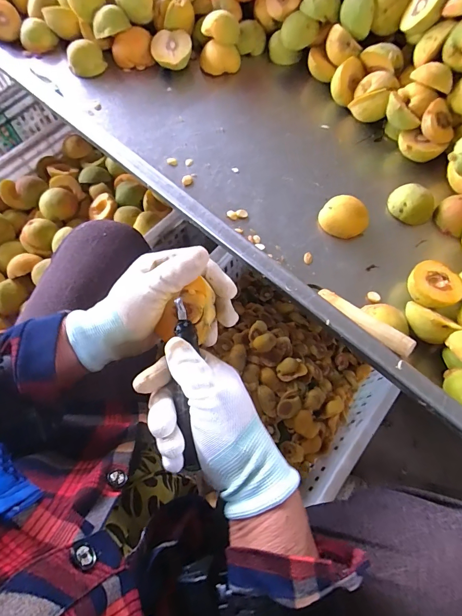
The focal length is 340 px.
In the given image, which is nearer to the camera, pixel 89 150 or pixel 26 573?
pixel 26 573

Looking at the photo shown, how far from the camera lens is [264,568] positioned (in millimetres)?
209

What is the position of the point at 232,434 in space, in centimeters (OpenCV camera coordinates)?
(0.1, 9.0, 24.1)

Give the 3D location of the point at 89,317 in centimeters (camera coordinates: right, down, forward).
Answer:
(-12.2, 0.8, 29.3)

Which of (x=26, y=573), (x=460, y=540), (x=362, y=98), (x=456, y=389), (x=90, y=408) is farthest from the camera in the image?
(x=362, y=98)

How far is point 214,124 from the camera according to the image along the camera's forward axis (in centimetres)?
52.4

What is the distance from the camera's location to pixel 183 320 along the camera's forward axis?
28.7 cm

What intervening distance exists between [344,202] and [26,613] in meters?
0.46

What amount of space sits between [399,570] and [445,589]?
0.03m

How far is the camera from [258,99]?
565mm

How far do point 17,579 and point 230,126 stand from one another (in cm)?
55.8

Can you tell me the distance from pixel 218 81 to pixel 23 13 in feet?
1.26

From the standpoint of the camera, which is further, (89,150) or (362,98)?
(89,150)

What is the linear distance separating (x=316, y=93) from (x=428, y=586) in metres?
0.64

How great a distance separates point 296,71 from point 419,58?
195 mm

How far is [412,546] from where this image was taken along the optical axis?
10.13 inches

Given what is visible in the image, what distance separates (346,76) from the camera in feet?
1.65

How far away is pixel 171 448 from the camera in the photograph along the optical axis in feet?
0.80

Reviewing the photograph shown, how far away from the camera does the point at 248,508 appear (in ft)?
0.77

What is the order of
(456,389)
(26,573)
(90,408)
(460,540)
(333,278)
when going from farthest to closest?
(333,278) → (90,408) → (456,389) → (460,540) → (26,573)

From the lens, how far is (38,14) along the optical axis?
0.57 metres

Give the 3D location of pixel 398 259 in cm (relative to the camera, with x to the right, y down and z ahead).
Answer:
(21.6, -6.2, 43.9)

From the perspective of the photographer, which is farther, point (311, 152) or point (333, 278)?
point (311, 152)
